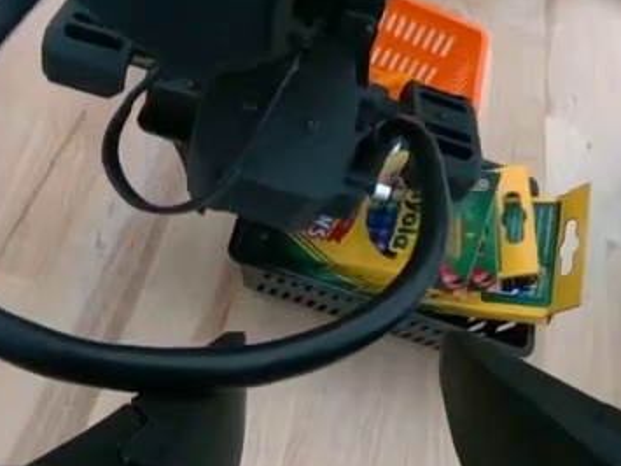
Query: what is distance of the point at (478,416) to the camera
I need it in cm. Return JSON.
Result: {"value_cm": 8.8}
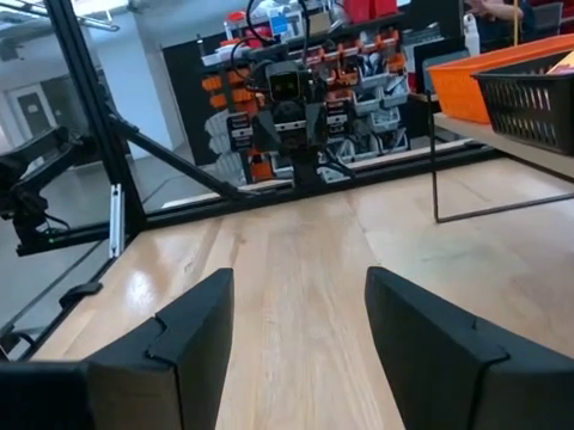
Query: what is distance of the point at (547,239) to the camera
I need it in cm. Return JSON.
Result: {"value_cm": 44.9}
